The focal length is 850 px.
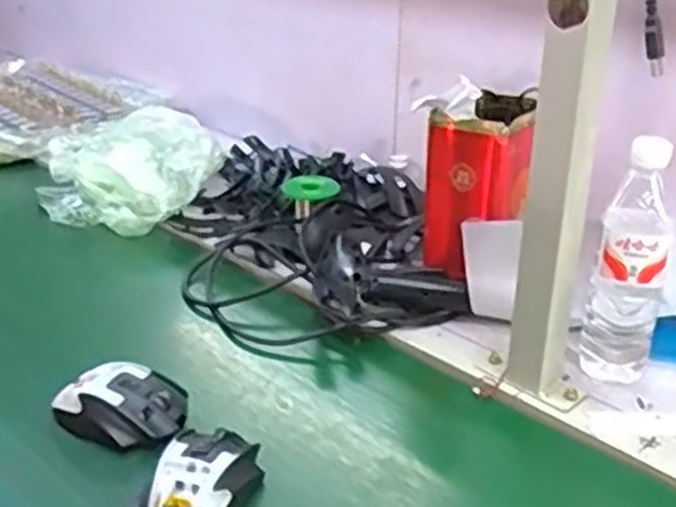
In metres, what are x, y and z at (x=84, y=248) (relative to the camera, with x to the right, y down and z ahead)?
(-0.321, -0.006, 1.093)

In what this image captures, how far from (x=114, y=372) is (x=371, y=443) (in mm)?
227

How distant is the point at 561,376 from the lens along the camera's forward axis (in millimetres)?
775

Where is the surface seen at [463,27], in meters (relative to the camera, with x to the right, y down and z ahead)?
(0.157, -0.283, 1.060)

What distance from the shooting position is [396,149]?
1.17 meters

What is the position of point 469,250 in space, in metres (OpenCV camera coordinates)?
(0.128, -0.003, 0.822)

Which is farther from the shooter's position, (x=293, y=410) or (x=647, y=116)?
(x=647, y=116)

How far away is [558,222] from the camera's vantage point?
2.285 feet

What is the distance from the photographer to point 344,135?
1528mm

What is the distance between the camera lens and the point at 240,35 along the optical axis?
1.62 m

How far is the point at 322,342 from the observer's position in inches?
33.48

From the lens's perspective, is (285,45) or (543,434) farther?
(285,45)

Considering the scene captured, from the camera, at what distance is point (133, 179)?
3.399 feet

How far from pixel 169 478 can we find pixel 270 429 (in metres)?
0.13

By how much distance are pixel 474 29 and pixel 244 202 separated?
1.200ft

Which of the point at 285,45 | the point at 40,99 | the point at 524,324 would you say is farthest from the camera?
the point at 285,45

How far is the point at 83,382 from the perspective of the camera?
72.2 cm

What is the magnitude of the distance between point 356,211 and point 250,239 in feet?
0.48

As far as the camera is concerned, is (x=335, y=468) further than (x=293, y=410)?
No

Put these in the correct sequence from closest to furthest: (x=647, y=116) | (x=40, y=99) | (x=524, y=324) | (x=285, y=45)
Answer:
(x=524, y=324)
(x=647, y=116)
(x=40, y=99)
(x=285, y=45)

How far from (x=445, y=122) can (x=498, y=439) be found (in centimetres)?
31.9

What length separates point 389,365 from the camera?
85.4 centimetres

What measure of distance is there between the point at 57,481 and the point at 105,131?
63.0 centimetres
